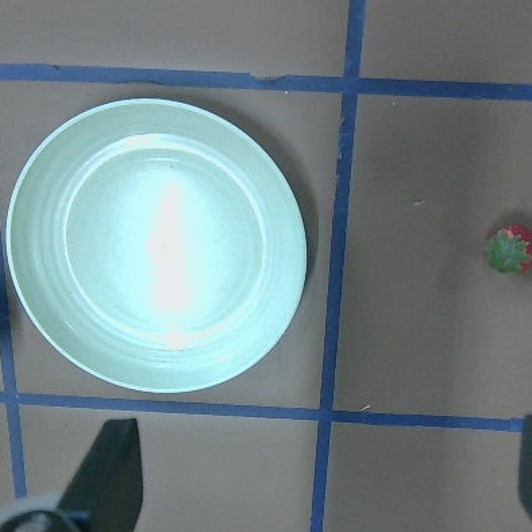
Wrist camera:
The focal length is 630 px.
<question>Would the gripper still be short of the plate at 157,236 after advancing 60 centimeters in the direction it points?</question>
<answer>no</answer>
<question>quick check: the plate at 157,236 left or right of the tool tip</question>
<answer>left</answer>
